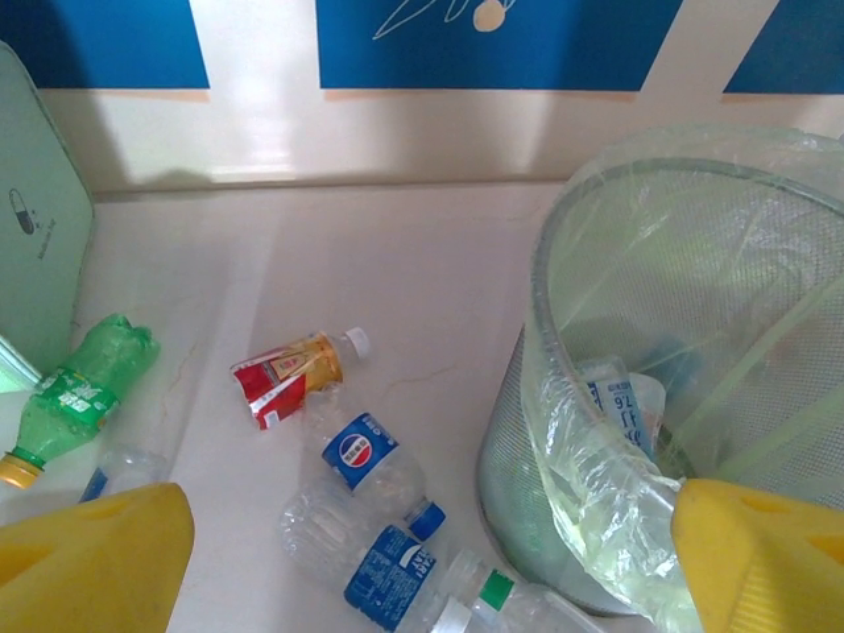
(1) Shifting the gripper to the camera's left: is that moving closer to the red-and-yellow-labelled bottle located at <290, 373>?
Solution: yes
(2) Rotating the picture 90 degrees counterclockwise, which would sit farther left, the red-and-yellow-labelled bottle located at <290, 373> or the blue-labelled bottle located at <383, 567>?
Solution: the red-and-yellow-labelled bottle
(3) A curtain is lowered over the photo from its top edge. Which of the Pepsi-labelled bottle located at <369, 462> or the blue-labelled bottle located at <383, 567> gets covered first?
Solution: the Pepsi-labelled bottle
